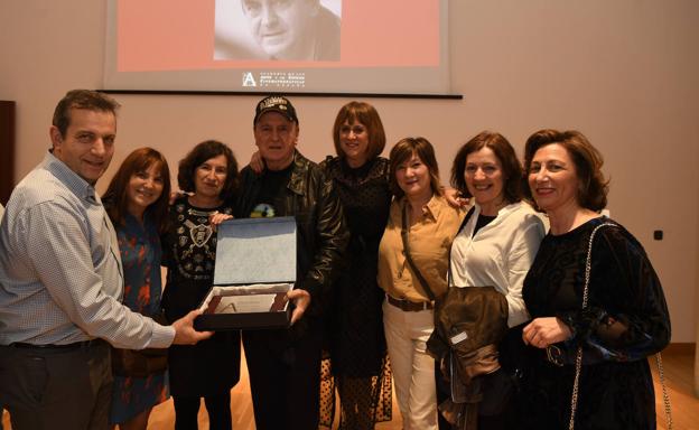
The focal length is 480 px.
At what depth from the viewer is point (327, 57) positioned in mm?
4430

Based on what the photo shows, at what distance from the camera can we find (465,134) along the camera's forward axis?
4.56m

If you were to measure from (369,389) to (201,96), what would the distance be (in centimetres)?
312

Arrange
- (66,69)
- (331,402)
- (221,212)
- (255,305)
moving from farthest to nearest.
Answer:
(66,69) → (331,402) → (221,212) → (255,305)

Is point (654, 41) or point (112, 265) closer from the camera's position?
point (112, 265)

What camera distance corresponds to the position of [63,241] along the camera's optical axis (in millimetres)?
1439

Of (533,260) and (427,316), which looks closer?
(533,260)

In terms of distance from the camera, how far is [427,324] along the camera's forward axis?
2.28m

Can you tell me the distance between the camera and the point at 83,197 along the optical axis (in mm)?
1587

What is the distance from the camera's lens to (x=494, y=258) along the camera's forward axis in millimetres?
1862

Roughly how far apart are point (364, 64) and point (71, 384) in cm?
362

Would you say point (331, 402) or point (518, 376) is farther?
point (331, 402)

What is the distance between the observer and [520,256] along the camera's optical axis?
180 centimetres

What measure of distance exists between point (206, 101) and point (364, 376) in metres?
3.06

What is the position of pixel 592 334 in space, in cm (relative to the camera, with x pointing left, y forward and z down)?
(-72, 143, 35)

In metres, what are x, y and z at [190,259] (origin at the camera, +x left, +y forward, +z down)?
(0.70, 2.12, 0.20)

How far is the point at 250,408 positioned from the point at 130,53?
3.32 metres

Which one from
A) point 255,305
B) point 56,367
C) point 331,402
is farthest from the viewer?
point 331,402

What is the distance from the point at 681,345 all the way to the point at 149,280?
4898 millimetres

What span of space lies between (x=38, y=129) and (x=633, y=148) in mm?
5631

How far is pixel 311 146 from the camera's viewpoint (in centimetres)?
455

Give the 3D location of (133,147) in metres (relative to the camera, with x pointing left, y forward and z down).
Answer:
(2.01, 4.49, -0.63)

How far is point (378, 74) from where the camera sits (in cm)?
443
